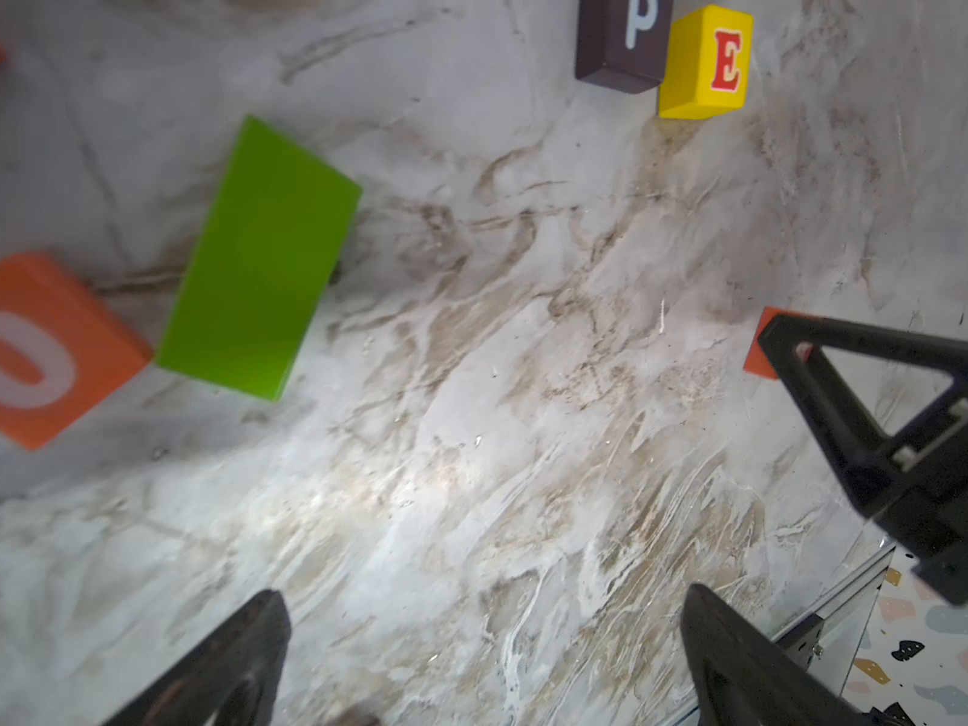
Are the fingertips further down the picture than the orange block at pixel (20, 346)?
Yes.
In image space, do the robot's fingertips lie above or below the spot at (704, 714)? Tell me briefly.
The robot's fingertips appear above the spot at (704, 714) in the photo.
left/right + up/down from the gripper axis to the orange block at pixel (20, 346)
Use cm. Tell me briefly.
The gripper should go 9.6 cm left and 5.5 cm up.
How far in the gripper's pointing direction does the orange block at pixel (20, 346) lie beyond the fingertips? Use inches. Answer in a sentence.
The along-axis distance from the fingertips to the orange block at pixel (20, 346) works out to 0.6 in.
